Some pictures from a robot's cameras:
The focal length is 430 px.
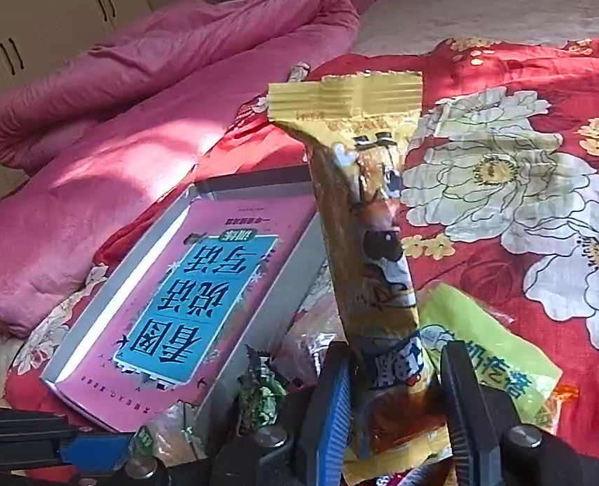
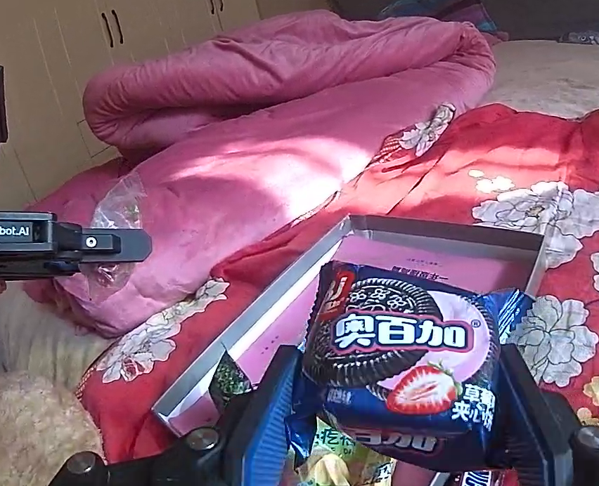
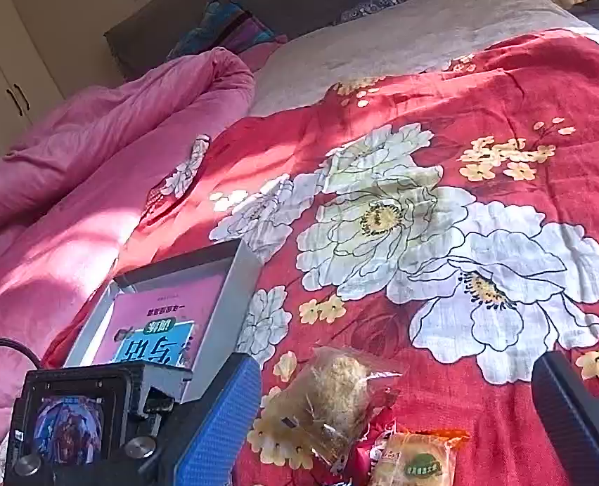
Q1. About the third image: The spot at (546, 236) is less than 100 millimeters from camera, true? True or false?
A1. false

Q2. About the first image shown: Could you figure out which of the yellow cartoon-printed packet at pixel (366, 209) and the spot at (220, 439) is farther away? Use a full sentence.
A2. Between the yellow cartoon-printed packet at pixel (366, 209) and the spot at (220, 439), the greater distance from the camera belongs to the spot at (220, 439).

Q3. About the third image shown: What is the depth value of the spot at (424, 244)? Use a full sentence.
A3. From the look of it, the spot at (424, 244) is 306 millimeters from the camera.

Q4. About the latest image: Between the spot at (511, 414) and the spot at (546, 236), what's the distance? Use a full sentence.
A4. The spot at (511, 414) and the spot at (546, 236) are 123 millimeters apart.

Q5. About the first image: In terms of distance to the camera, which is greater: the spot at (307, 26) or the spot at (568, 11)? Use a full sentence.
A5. In terms of distance to the camera, between the spot at (307, 26) and the spot at (568, 11) the larger belongs to the spot at (307, 26).

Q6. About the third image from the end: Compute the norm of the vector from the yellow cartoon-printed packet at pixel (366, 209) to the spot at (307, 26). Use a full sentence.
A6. Taking depth into account, the yellow cartoon-printed packet at pixel (366, 209) and the spot at (307, 26) are 1038 millimeters apart.

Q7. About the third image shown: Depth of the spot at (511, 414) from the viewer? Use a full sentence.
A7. Relative to the camera, the spot at (511, 414) sits at a depth of 188 millimeters.

